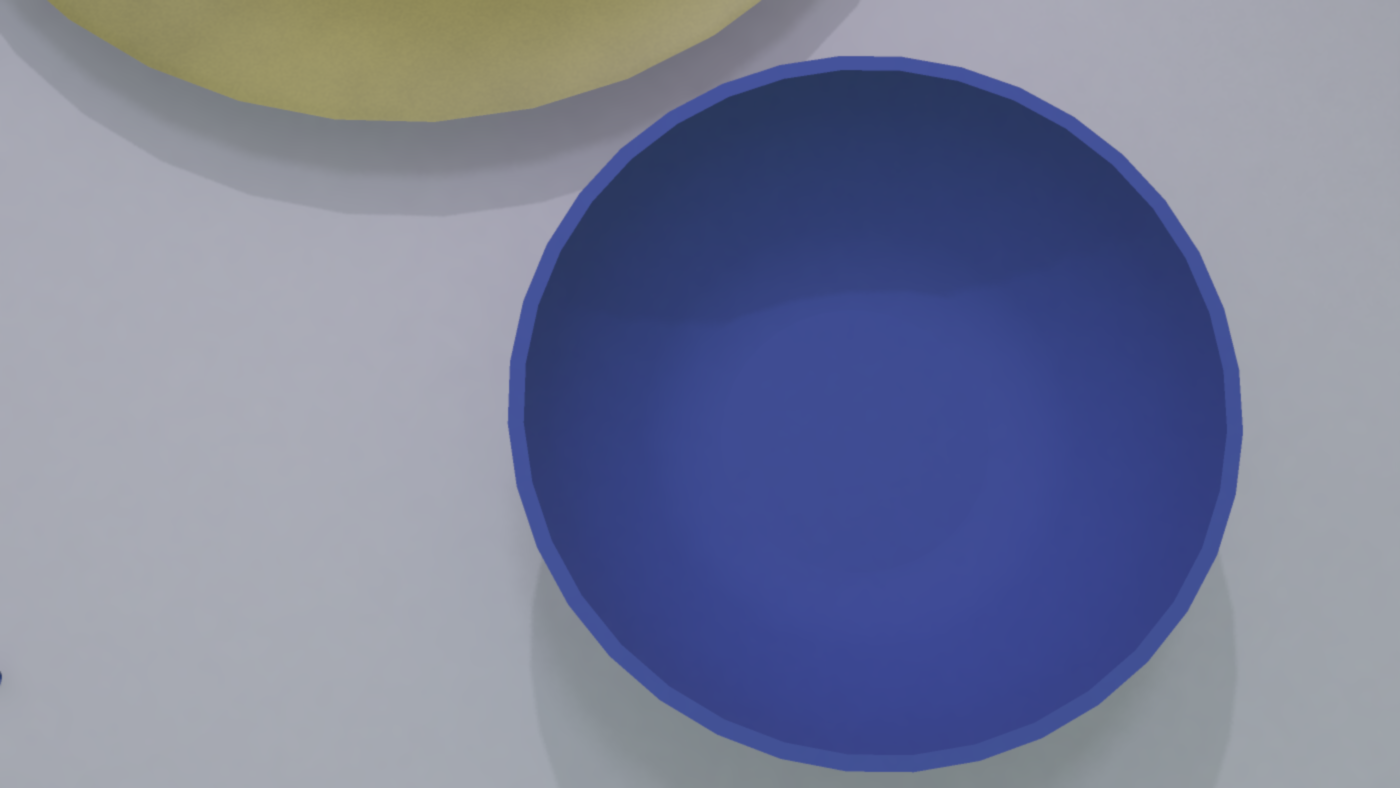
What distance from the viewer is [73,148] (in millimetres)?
378

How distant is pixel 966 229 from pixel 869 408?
0.140 feet

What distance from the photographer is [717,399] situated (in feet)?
1.186

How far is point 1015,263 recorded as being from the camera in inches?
14.08

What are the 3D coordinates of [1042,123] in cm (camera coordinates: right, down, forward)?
(6.7, -5.3, 33.5)

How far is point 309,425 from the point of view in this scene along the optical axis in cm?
36.4

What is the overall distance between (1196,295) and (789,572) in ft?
0.322

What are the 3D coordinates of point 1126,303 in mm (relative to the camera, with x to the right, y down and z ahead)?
(86, -18, 344)

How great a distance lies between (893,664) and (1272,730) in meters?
0.081

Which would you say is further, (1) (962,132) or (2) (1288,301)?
(2) (1288,301)

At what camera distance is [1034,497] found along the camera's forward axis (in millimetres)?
355

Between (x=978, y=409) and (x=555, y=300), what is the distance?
0.095 meters

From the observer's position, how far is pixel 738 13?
1.203ft

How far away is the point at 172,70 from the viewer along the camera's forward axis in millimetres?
363

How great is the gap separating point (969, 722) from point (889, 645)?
31 mm

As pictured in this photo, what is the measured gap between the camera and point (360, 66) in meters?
0.366

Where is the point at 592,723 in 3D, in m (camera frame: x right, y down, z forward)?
(-0.022, 0.067, 0.350)

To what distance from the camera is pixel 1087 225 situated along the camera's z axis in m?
0.344

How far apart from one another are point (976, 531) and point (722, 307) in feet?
0.233
